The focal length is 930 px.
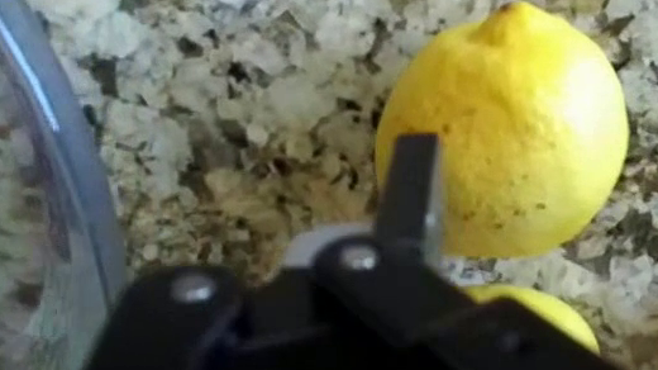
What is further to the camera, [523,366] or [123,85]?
[123,85]

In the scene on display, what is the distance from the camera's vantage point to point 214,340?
0.346 ft

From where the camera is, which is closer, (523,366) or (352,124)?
(523,366)

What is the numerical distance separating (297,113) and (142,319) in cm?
17.7

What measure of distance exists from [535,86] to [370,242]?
0.106 m

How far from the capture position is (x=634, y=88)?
26.0 centimetres

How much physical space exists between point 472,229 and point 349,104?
2.76 inches

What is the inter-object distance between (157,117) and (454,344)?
0.694 feet

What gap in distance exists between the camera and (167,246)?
0.307 meters

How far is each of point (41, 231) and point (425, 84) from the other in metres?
0.139

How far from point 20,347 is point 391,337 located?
0.805ft

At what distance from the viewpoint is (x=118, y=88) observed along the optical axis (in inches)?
11.45

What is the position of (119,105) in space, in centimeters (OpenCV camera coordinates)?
(-6.0, -2.4, 29.3)

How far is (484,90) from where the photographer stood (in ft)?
0.709

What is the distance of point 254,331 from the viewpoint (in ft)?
0.381

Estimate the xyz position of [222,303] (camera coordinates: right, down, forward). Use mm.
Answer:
(-11, 13, 111)

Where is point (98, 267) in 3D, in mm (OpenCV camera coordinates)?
(-43, 15, 195)

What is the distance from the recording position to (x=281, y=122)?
28.5cm

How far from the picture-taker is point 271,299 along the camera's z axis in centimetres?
12.1

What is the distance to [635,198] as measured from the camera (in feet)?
0.895
